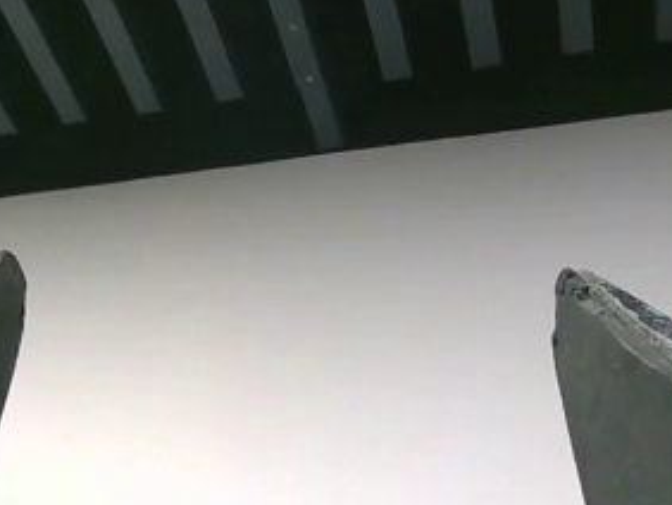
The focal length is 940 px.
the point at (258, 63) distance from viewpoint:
146.7 centimeters
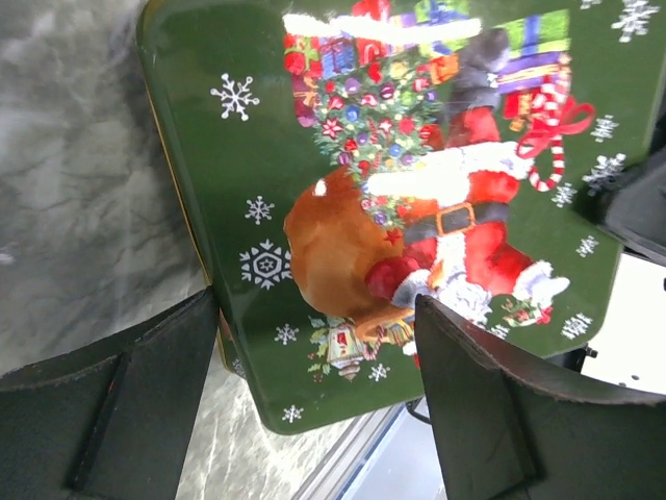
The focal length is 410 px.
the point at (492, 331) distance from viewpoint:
17.4 centimeters
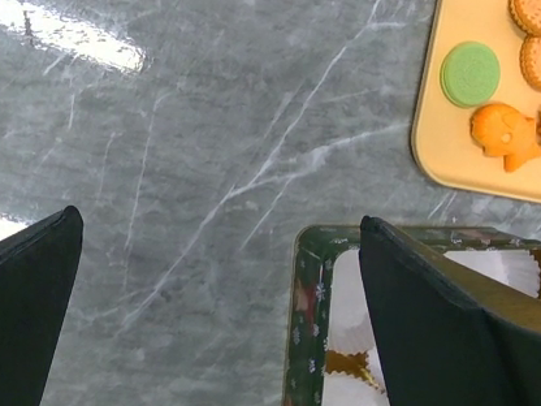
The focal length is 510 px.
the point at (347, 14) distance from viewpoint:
33.4 centimeters
